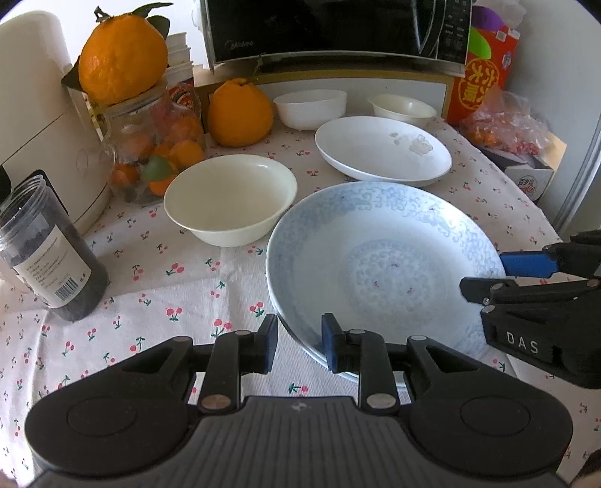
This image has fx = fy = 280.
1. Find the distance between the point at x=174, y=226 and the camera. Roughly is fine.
10 in.
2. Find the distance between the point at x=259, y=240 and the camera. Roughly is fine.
10 in.
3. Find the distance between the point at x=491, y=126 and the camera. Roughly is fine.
20 in.
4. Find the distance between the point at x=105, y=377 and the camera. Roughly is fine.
2 in.
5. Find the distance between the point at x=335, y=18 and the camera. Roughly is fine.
12 in.
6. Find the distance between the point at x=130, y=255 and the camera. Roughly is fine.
10 in.
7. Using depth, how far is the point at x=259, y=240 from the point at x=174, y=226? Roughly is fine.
4 in.
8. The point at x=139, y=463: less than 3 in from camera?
Yes.
